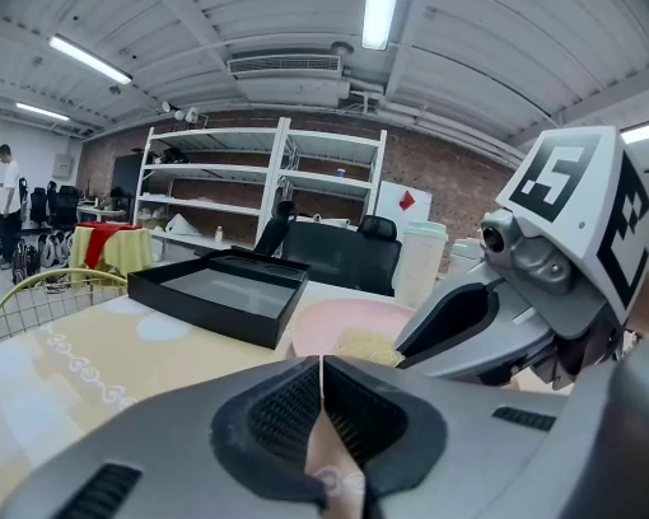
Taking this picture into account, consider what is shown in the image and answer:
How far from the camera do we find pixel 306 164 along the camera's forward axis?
7.596ft

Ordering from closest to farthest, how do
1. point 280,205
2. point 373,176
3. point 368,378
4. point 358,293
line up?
1. point 368,378
2. point 358,293
3. point 280,205
4. point 373,176

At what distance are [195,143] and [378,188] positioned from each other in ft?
7.941

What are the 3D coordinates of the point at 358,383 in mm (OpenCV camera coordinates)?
(16, 57, 78)

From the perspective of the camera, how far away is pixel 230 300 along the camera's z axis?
10.52 inches

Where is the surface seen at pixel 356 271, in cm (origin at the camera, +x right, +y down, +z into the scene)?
(24.0, 8.9, 141.2)

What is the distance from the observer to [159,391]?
96mm

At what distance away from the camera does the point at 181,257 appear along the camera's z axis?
2.373 metres

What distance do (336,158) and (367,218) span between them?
3.546ft

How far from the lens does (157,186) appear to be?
2.410 metres

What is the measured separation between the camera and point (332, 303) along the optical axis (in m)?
0.267

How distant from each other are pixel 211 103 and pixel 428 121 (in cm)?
300.0

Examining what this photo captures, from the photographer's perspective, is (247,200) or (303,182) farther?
(247,200)

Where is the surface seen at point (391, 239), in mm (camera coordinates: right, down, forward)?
(567, -168, 1587)

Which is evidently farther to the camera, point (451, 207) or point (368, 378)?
point (451, 207)

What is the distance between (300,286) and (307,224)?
41.55 inches

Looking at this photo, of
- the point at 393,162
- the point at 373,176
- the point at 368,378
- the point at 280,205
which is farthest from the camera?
the point at 393,162

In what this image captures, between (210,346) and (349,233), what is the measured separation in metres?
1.315

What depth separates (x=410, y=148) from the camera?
7.204 ft

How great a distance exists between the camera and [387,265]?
1.490 m

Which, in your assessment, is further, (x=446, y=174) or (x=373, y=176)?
(x=446, y=174)

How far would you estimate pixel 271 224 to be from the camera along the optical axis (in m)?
1.252

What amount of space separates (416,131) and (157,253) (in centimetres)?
404.7
